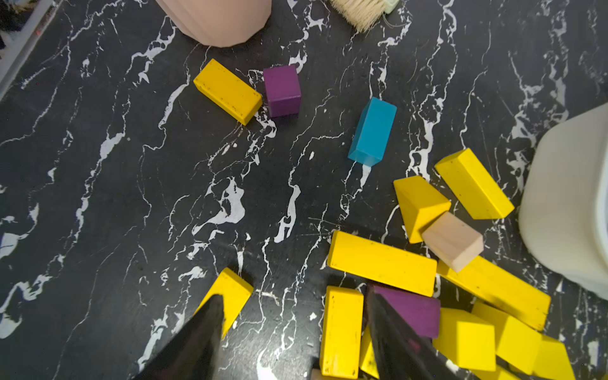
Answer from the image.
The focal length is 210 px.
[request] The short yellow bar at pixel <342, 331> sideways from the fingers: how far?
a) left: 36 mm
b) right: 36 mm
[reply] b
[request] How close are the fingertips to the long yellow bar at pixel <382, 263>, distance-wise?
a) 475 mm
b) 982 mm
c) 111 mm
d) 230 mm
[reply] c
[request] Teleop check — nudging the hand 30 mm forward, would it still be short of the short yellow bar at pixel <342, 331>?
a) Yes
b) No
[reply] a
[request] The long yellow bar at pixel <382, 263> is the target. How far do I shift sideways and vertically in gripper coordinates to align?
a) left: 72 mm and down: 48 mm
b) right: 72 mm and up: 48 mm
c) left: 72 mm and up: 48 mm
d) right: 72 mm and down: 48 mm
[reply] d
